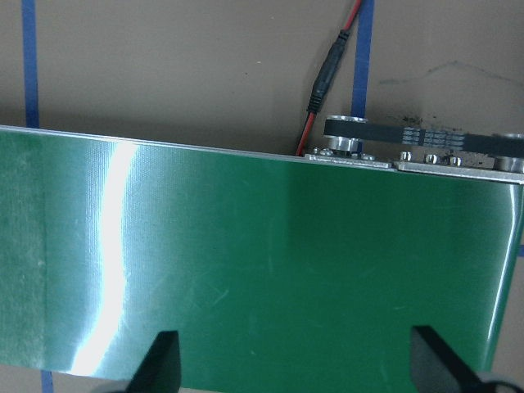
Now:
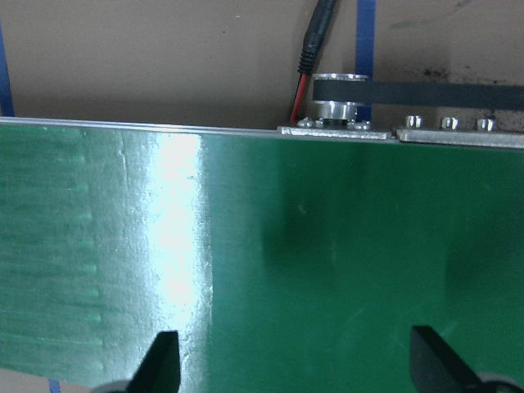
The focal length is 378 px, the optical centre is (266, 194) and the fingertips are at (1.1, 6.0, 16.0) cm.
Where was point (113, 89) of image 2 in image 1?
[139, 112]
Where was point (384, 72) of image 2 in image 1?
[372, 116]
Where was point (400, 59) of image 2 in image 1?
[385, 107]
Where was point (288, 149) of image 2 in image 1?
[312, 171]
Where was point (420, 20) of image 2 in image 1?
[401, 79]
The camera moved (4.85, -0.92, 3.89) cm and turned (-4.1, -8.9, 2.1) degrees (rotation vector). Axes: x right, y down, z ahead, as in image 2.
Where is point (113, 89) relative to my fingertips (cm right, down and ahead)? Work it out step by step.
Match in image 1: (139, 112)
Lens distortion: small
With the camera's turn undone = (139, 112) rotated by (4.1, 8.9, -2.1) degrees = (197, 91)
Parallax in x = 197 - 113 = 84 px
Pixels from centre = 197 - 266 = -69 px
Depth = (focal length * move right - pixels from centre * move ahead) / parallax = (378 * 4.85 - (-69) * 3.89) / 84 = (1833.3 - (-268.41)) / 84 = 2101.71 / 84 = 25.0 cm
Right of the camera = (x - centre x) * depth / focal length = (113 - 266) * 25.0 / 378 = -10.1 cm
Down from the camera = (y - centre y) * depth / focal length = (89 - 194) * 25.0 / 378 = -6.9 cm
From the fingertips = (right, down, depth) - fingertips = (-10.1, -6.9, 25.0) - (1.1, 6.0, 16.0) = (-11.2, -12.9, 9.0) cm
Between the fingers? no
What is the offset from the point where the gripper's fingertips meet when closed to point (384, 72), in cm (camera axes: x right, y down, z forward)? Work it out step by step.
Match in image 1: (372, 116)
Lens distortion: small
With the camera's turn undone = (372, 116) rotated by (4.1, 8.9, -2.1) degrees = (438, 76)
Parallax in x = 438 - 384 = 54 px
Pixels from centre = 438 - 266 = 172 px
Depth = (focal length * move right - pixels from centre * move ahead) / parallax = (378 * 4.85 - 172 * 3.89) / 54 = (1833.3 - 669.08) / 54 = 1164.22 / 54 = 21.6 cm
Right of the camera = (x - centre x) * depth / focal length = (384 - 266) * 21.6 / 378 = 6.7 cm
Down from the camera = (y - centre y) * depth / focal length = (72 - 194) * 21.6 / 378 = -7.0 cm
From the fingertips = (right, down, depth) - fingertips = (6.7, -7.0, 21.6) - (1.1, 6.0, 16.0) = (5.6, -13.0, 5.6) cm
Between the fingers? no
